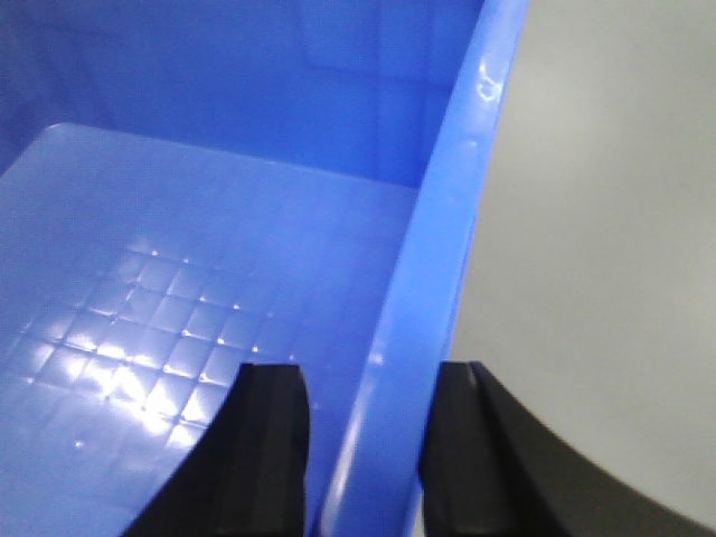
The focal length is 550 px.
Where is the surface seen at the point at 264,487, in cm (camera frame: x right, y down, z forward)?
(-1.3, 3.4, 8.0)

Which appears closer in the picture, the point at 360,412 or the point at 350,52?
the point at 360,412

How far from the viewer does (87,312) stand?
0.306 meters

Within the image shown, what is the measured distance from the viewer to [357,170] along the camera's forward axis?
1.090 feet

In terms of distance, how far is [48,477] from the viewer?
0.882 feet

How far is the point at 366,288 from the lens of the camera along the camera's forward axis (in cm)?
34.6

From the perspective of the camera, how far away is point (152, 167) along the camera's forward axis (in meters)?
0.351

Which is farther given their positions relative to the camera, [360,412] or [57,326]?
[57,326]

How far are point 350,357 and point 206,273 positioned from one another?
97 mm

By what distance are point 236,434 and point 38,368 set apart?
10.33 inches

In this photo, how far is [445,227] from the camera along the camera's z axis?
0.112 meters

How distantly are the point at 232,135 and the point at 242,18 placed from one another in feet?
0.221

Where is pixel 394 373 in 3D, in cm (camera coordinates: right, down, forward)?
(0.8, 2.5, 11.1)

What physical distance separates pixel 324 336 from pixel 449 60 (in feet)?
0.530

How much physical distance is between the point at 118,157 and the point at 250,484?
323 mm

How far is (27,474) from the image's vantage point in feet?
0.846

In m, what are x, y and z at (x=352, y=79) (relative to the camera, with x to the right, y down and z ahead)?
(-0.002, -0.092, 0.297)

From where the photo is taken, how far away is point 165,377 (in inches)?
11.18

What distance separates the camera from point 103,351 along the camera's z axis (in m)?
0.294

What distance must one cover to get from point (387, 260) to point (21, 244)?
226 mm
